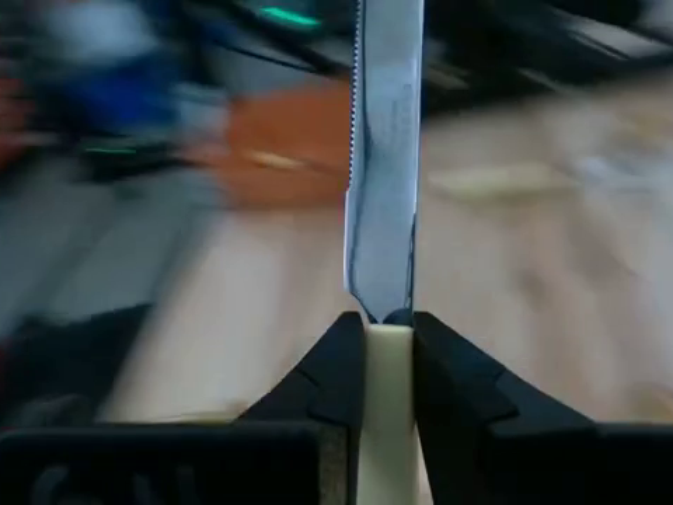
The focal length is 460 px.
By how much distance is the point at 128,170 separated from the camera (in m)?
0.726

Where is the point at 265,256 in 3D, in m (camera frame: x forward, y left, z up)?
(0.466, 0.072, -0.004)

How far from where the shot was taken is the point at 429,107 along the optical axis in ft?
1.894

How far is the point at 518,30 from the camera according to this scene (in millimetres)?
519

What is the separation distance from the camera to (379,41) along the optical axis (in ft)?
0.338

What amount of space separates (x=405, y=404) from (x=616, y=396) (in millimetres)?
243

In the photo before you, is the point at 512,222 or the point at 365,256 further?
the point at 512,222

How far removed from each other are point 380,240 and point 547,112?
1.689 feet

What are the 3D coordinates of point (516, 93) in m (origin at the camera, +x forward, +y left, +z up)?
(0.555, -0.223, 0.197)

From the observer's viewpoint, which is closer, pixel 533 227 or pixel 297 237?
pixel 533 227

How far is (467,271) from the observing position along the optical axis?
37.7 cm

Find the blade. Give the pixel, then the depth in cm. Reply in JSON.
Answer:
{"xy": [387, 211], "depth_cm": 10.5}

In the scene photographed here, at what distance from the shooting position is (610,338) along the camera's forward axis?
29.7 cm

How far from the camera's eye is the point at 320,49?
0.549 meters

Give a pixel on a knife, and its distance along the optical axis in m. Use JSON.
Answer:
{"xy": [383, 155], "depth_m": 0.104}

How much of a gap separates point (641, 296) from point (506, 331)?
9.7cm

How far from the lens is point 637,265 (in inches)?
13.17

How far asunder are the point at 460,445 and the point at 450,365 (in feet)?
0.042

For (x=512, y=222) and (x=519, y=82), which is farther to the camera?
(x=519, y=82)
